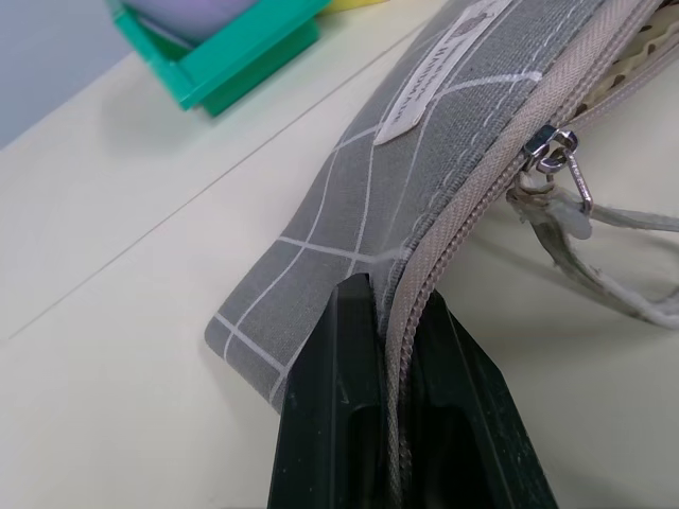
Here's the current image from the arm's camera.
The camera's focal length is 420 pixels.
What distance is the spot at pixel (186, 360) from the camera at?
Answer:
About 7.3 in
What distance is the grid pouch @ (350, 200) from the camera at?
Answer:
About 5.3 in
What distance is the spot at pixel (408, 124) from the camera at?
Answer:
About 4.4 in
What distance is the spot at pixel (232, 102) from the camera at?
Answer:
About 12.7 in
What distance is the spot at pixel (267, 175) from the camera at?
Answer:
About 10.0 in
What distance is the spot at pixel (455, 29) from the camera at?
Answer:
About 4.7 in
